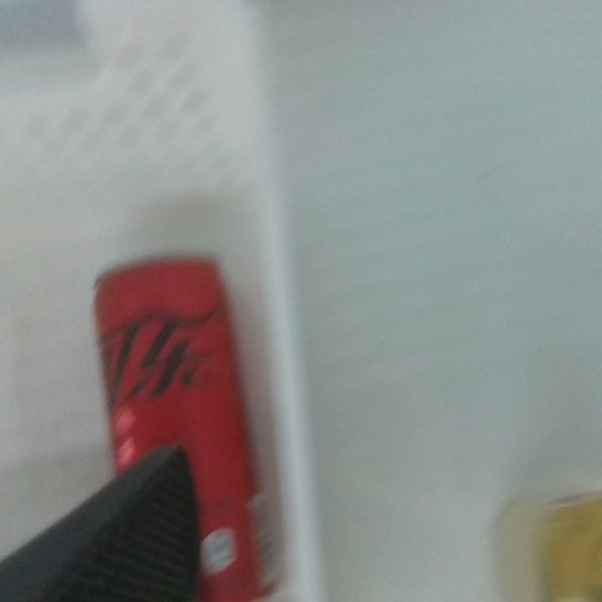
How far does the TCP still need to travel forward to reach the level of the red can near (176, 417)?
approx. 13.9 cm
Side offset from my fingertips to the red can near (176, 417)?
left 8.4 cm
